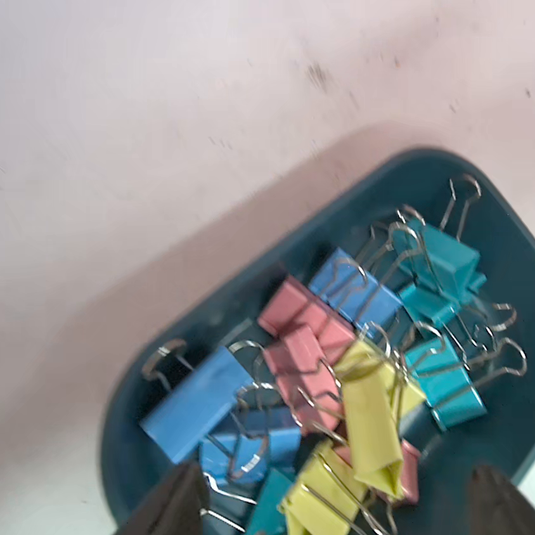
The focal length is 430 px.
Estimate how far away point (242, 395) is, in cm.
23.6
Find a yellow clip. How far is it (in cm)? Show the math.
Location: (327, 484)
Edges: (288, 493), (351, 526)
Span in pixels = sqrt((351 - 288)**2 + (526 - 493)**2) = 71 px
Actual span ~ 3.7 cm
Distance from the camera = focal length * actual span / span in pixels = 430 * 3.7 / 71 = 22.4 cm
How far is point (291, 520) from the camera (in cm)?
21.9
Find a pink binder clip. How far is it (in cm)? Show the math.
Location: (293, 307)
Edges: (271, 299), (345, 350)
Span in pixels = sqrt((345 - 271)**2 + (350 - 299)**2) = 90 px
Actual span ~ 5.2 cm
Distance from the camera = focal length * actual span / span in pixels = 430 * 5.2 / 90 = 24.8 cm
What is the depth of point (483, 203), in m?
0.26
